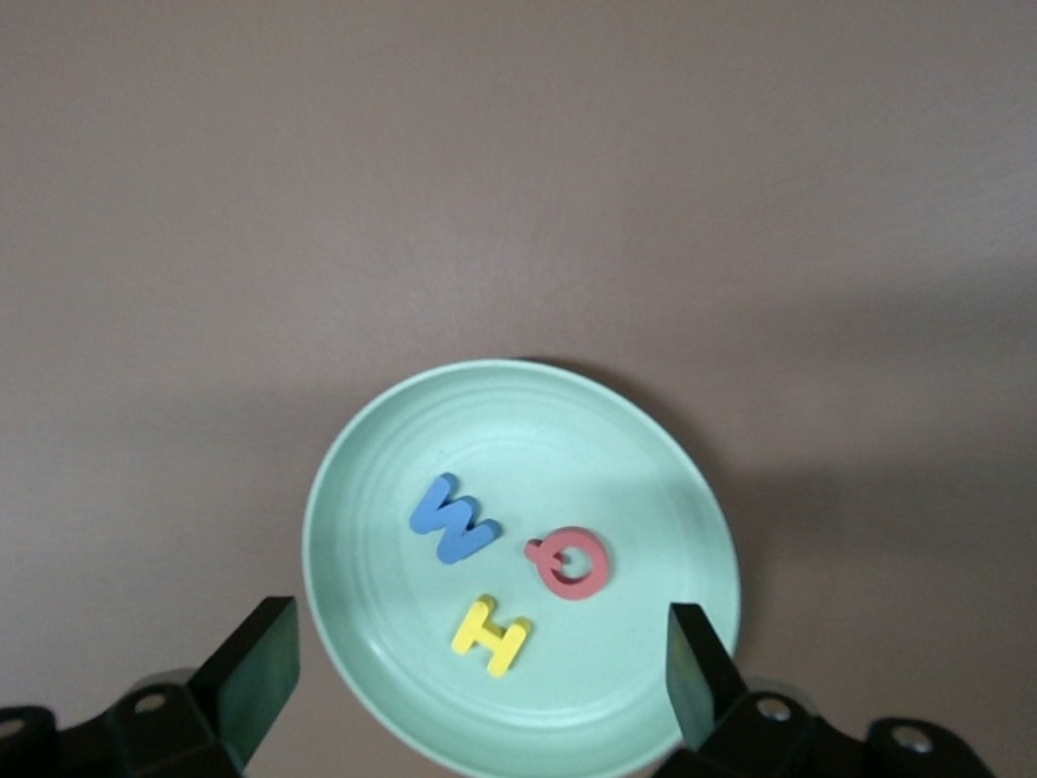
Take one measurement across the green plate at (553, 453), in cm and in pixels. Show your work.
Real span ≈ 19.9 cm
Opposite edges: (305, 568), (736, 568)
Apparent span = 736 - 305 = 431 px
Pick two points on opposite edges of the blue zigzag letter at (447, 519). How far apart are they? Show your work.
Real span ≈ 3.6 cm
Opposite edges: (424, 494), (476, 550)
Apparent span = √((476 - 424)² + (550 - 494)²) = 76 px
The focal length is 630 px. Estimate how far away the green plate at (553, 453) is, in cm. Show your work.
Depth = focal length × real span / apparent span = 630 × 19.9 / 431 = 29.1 cm
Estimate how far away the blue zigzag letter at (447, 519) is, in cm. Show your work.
Depth = focal length × real span / apparent span = 630 × 3.6 / 76 = 29.8 cm
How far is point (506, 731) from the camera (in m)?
0.304
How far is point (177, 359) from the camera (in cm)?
33.8
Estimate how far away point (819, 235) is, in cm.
25.1
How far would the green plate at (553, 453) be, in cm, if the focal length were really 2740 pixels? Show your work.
Depth = focal length × real span / apparent span = 2740 × 19.9 / 431 = 126.5 cm
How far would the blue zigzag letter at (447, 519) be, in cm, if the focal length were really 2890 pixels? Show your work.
Depth = focal length × real span / apparent span = 2890 × 3.6 / 76 = 136.9 cm
